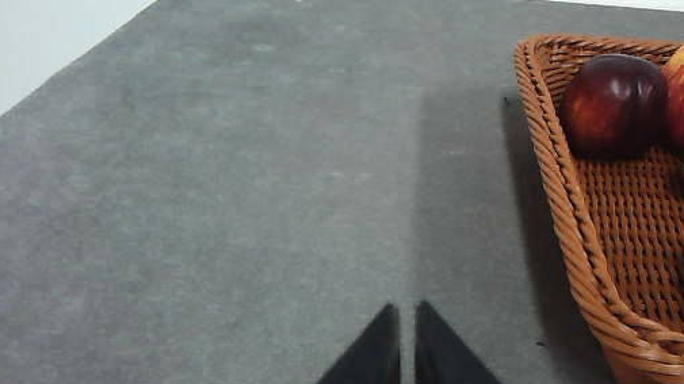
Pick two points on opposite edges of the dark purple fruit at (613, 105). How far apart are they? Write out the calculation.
Real span ~ 6.2 cm
Edge pixels: (613, 54), (613, 157)
Span in pixels = 157 - 54 = 103 px
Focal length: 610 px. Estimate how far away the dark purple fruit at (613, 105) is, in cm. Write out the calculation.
Distance from the camera = focal length * real span / span in pixels = 610 * 6.2 / 103 = 36.7 cm
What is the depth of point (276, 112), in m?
0.426
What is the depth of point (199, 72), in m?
0.471
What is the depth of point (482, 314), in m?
0.278
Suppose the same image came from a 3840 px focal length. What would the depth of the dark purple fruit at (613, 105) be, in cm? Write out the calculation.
Distance from the camera = focal length * real span / span in pixels = 3840 * 6.2 / 103 = 231.1 cm
